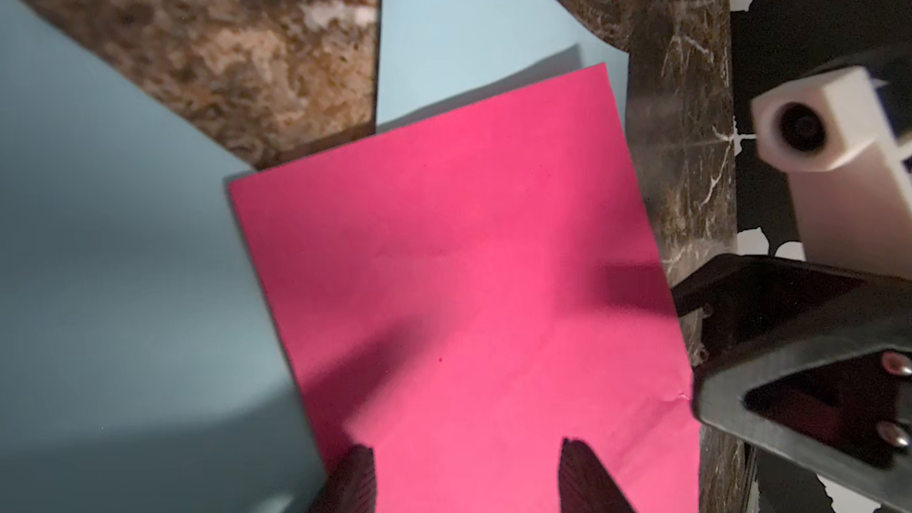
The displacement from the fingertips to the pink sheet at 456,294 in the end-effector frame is zero centimetres left, two centimetres up and three centimetres forward.
